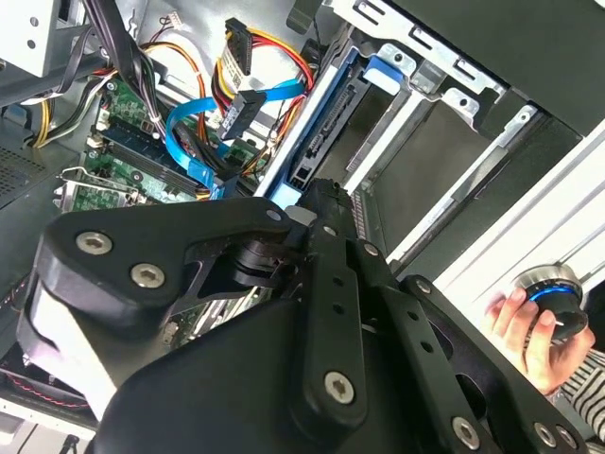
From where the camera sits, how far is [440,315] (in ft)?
0.35

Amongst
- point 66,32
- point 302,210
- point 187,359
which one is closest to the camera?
point 187,359

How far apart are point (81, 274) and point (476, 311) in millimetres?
466

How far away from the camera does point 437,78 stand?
0.17 metres

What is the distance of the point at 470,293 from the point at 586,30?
0.34 meters

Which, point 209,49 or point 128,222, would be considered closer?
point 128,222

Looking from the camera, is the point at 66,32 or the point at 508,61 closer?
the point at 508,61

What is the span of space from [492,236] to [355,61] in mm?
291

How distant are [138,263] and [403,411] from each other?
5.9cm

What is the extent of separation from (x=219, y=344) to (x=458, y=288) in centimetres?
41.4

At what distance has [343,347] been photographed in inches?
2.81

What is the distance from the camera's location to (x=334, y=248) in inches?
4.36

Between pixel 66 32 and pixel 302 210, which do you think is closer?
pixel 302 210

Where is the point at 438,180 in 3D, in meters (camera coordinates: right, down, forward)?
(0.087, -0.029, 0.238)

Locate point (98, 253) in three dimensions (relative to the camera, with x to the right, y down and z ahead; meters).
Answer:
(-0.037, 0.005, 0.069)

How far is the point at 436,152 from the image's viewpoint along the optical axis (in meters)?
0.26

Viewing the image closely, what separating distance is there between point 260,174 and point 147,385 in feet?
0.82

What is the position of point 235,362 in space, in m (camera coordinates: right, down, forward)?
(-0.011, 0.024, 0.066)

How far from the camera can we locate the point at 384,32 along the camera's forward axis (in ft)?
0.47

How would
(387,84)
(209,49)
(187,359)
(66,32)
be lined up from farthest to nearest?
1. (209,49)
2. (66,32)
3. (387,84)
4. (187,359)

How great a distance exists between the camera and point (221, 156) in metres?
0.29

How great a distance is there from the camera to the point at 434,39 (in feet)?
0.47

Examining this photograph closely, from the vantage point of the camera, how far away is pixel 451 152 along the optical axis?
236 mm
